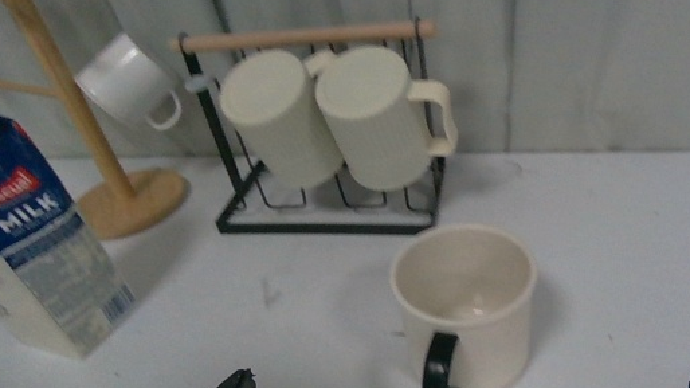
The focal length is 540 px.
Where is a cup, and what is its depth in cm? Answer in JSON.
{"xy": [463, 279], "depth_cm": 41.1}
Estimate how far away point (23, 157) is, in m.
0.375
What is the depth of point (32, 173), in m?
0.381
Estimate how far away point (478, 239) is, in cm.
38.1
